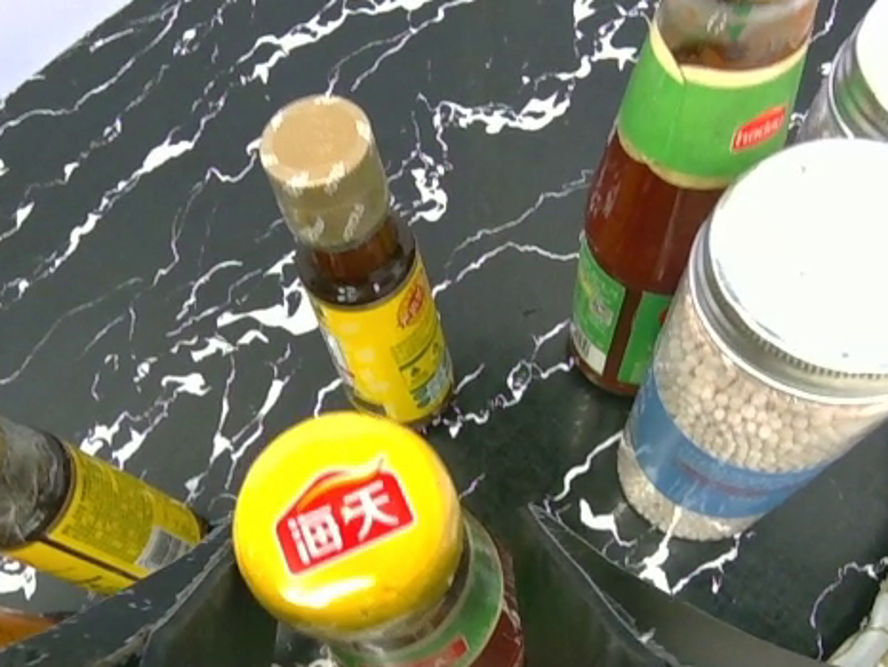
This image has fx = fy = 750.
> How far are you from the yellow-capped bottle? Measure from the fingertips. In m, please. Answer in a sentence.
The yellow-capped bottle lies roughly 0.05 m from the fingertips.
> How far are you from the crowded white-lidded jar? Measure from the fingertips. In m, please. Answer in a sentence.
The crowded white-lidded jar lies roughly 0.09 m from the fingertips.
